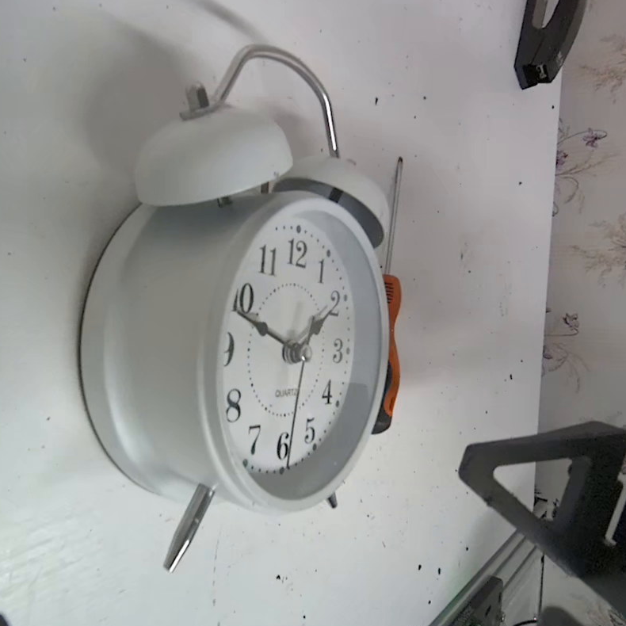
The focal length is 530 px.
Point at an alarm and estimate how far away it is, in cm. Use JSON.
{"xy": [214, 407], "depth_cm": 14.7}
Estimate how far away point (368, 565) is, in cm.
33.7
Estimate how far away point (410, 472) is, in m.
0.38
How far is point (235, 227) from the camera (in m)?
0.16
